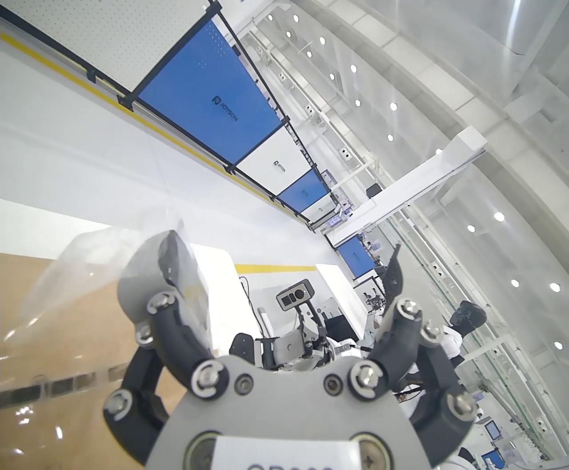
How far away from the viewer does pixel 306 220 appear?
630.0 cm

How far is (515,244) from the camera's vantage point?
6.771 meters

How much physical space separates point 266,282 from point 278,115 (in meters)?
2.099

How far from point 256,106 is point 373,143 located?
7169 millimetres

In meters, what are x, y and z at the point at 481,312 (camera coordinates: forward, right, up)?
(1.480, 1.417, -0.573)

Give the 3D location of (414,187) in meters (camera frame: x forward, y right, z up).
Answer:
(6.945, 4.156, 1.590)

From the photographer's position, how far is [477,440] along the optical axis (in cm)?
378.8

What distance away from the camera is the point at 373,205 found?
721.8 centimetres

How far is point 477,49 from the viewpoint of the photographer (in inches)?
212.36

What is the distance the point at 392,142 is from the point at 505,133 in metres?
3.467

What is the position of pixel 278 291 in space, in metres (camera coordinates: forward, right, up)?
(2.344, -0.122, -0.620)

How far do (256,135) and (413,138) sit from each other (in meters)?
7.395

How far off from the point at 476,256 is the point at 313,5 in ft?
37.289

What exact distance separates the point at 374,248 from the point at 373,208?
1805 mm

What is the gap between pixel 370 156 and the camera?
26.796ft

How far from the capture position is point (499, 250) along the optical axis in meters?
7.477

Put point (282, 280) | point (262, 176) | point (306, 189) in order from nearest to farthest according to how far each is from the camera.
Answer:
point (282, 280)
point (262, 176)
point (306, 189)

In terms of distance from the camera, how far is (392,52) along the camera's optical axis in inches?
270.85

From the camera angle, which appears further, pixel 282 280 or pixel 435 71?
pixel 435 71

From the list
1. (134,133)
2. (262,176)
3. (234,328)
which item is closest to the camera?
(234,328)

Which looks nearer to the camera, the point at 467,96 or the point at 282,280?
the point at 282,280

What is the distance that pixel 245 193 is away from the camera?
3276mm
